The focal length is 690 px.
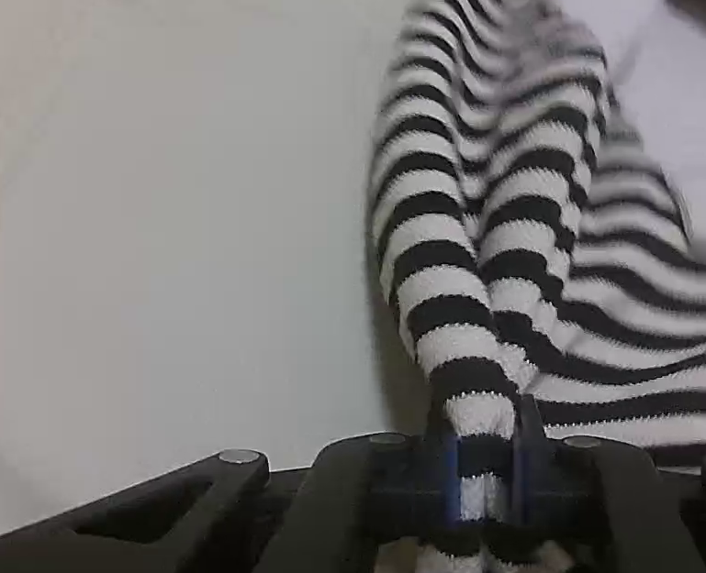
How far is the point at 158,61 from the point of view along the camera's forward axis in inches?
9.02

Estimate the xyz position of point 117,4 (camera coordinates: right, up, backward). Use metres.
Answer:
(-0.096, 0.107, -0.240)

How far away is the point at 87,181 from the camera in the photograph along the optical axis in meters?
0.209

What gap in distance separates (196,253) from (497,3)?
136mm

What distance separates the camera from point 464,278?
150 millimetres

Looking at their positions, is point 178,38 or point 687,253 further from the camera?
point 178,38

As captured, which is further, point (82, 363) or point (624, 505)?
point (82, 363)

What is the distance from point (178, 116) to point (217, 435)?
0.106m

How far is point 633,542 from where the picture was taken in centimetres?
6.9

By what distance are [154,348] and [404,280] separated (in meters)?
0.079

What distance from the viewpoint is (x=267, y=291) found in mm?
198

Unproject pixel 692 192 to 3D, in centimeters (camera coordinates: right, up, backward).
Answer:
(11.5, 3.2, -21.0)

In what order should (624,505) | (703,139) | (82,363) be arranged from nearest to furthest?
1. (624,505)
2. (82,363)
3. (703,139)

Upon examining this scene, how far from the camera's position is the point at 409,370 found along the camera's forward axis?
19.0 centimetres

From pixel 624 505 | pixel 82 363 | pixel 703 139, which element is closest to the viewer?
pixel 624 505

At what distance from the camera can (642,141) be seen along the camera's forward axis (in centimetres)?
21.5

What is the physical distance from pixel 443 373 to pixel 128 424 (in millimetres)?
96

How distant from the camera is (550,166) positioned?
17.7 centimetres

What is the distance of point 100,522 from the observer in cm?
8.2

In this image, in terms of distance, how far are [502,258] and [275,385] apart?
71 millimetres

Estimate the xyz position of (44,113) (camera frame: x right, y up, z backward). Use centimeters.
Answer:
(-11.1, 5.8, -21.9)

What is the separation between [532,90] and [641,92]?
0.058 m

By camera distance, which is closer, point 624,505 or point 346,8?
point 624,505
